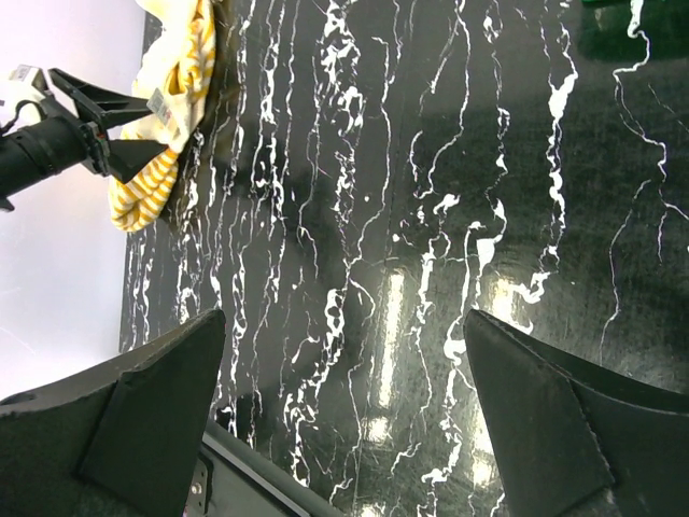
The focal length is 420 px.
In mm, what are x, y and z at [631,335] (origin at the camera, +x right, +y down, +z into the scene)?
(162, 41, 239)

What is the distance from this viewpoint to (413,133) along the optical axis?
0.345 metres

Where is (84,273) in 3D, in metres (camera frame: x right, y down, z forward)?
(-0.476, 0.018, 0.752)

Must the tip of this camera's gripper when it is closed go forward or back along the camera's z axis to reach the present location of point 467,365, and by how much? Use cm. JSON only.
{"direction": "forward", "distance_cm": 15.8}

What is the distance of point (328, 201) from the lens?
40.9 centimetres

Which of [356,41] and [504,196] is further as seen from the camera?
[356,41]

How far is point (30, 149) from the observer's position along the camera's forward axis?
1.484ft

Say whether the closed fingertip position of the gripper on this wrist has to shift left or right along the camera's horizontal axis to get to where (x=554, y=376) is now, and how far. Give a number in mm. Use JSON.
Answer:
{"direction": "right", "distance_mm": 44}

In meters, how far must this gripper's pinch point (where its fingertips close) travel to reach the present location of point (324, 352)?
0.268

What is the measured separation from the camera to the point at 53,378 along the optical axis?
743 millimetres

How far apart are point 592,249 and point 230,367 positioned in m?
0.417

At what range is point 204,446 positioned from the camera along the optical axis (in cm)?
55.6

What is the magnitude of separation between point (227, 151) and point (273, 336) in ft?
0.809

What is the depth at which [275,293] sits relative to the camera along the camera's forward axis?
1.515 ft

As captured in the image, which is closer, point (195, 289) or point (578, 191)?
point (578, 191)

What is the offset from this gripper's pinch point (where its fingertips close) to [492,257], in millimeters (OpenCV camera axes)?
(103, -23, 147)

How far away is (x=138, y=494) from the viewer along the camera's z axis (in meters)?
0.088

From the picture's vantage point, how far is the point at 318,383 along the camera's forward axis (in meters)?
0.412

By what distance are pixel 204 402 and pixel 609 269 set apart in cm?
23.5

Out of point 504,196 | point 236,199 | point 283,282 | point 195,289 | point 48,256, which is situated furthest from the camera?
point 48,256

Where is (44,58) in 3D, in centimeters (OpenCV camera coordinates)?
(-49.3, -33.1, 67.6)

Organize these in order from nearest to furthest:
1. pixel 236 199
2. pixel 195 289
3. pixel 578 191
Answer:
pixel 578 191 < pixel 236 199 < pixel 195 289

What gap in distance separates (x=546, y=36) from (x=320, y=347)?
1.024 feet

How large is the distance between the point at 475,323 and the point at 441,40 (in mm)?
275

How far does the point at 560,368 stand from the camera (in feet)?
0.295

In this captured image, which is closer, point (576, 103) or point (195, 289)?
point (576, 103)

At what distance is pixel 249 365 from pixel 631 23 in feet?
1.497
